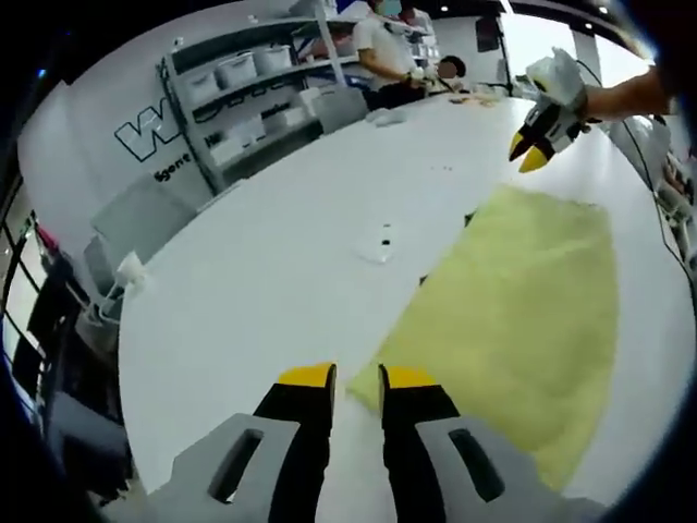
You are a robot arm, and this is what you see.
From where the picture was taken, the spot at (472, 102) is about 91.4 centimeters away.
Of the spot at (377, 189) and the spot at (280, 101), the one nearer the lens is the spot at (377, 189).
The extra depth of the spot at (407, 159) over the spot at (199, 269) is 9.5 centimeters.
